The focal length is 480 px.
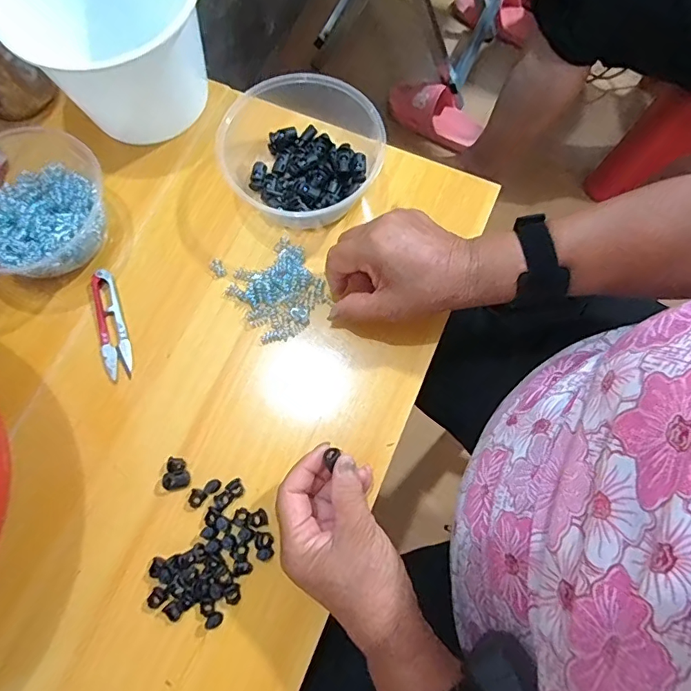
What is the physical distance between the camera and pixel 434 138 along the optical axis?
41.76 inches

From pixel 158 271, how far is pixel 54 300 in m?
0.099

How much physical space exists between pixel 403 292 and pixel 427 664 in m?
0.244

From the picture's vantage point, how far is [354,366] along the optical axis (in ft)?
1.374

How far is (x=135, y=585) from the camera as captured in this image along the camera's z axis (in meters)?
0.366

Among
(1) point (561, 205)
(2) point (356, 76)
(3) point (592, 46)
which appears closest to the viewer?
(3) point (592, 46)

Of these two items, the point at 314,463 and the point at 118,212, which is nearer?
the point at 314,463

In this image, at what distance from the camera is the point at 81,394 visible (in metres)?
0.411

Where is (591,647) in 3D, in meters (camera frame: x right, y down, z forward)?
(0.109, 0.134, 0.211)

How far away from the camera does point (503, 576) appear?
0.958ft

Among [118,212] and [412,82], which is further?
[412,82]

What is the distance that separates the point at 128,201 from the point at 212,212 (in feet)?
0.274

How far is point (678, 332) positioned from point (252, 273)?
327 mm

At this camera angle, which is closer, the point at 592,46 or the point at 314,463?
the point at 314,463

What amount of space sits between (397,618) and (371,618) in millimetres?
16

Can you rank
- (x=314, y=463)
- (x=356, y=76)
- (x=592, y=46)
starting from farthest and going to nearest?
(x=356, y=76), (x=592, y=46), (x=314, y=463)

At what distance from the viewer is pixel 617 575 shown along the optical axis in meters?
0.211

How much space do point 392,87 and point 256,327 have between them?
875mm

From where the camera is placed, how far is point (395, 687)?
0.921 ft

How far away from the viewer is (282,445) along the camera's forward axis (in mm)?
398

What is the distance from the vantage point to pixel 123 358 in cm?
41.7

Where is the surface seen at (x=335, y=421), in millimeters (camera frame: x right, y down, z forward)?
(-8, 64, 403)

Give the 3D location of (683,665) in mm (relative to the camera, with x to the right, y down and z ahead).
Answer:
(129, 122, 182)
